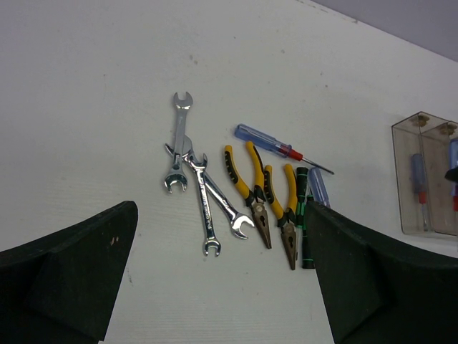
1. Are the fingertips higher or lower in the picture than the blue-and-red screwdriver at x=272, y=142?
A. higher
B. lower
B
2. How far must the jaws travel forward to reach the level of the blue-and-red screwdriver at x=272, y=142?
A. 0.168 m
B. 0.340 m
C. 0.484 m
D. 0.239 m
D
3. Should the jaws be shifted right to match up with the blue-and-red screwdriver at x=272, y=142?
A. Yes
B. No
A
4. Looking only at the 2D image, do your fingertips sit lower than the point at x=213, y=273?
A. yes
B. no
B
